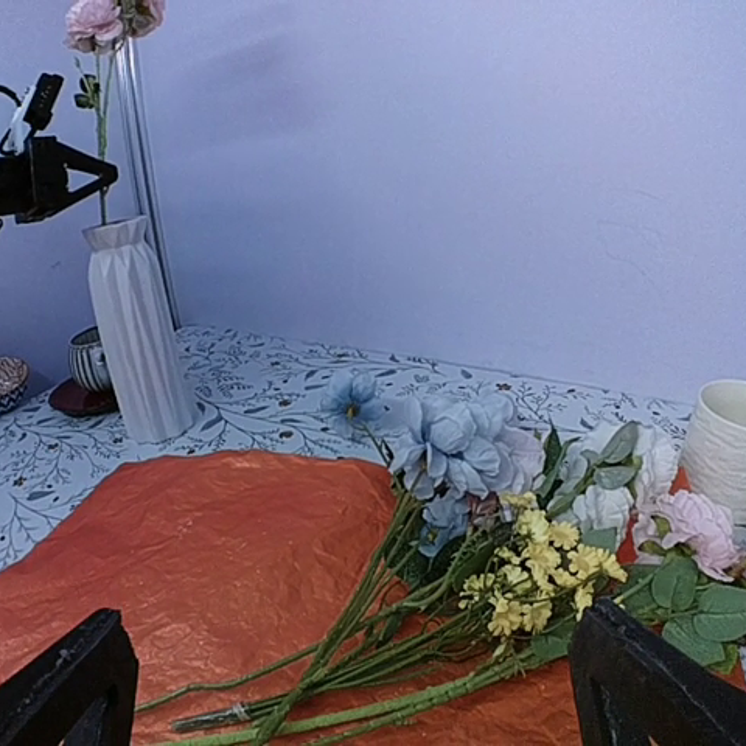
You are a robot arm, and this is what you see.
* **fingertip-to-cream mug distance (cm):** 35.2
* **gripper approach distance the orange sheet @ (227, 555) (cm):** 20.7
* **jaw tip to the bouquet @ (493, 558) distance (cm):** 21.1
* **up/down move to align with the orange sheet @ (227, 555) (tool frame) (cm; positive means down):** 18.6
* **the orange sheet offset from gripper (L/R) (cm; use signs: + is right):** -8.6
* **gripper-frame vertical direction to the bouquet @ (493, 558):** down
